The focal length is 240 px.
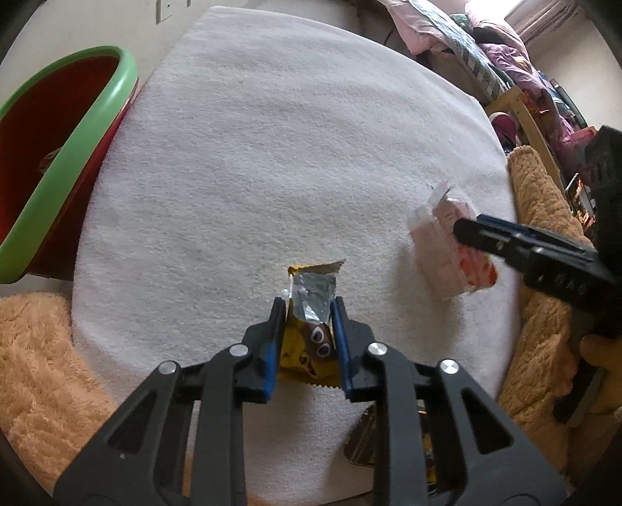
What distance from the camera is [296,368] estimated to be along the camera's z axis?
0.098 meters

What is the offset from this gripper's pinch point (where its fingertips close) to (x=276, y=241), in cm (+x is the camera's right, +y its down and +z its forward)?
(-1.9, -3.7, 1.0)

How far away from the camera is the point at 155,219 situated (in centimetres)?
11.9

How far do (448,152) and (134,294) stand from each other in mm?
319

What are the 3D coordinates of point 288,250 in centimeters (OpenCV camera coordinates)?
(-1.3, 0.3, 14.1)

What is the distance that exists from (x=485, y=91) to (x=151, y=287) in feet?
2.824

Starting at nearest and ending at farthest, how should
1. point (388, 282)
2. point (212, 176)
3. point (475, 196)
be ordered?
point (212, 176), point (388, 282), point (475, 196)

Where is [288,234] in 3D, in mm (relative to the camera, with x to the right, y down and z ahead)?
(-13, -6, 144)

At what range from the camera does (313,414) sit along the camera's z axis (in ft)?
0.391

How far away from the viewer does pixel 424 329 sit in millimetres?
159

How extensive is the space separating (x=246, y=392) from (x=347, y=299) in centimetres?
9.4

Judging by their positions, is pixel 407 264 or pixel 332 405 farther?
pixel 407 264

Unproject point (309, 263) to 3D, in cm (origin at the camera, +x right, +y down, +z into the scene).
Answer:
(0.0, 1.1, 14.3)

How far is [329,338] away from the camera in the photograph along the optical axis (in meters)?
0.095

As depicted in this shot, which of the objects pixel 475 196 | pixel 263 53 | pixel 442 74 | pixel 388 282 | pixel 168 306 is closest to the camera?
pixel 168 306

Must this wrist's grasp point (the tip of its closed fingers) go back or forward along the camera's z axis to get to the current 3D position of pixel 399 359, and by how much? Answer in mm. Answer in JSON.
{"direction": "back", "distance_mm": 60}

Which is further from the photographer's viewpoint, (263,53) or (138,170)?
(263,53)

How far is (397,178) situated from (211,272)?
0.160 m

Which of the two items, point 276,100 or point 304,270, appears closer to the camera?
point 304,270

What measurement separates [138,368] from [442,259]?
212 mm

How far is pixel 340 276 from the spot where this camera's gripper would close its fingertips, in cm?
3.0

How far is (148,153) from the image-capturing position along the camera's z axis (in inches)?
4.94

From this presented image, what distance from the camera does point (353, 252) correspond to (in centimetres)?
15.5

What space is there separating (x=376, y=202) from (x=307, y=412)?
15.2 centimetres

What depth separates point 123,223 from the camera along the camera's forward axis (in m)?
0.111

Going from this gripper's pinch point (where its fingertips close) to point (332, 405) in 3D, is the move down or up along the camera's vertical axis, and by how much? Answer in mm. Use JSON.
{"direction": "down", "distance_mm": 65}

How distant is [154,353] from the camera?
0.101 m
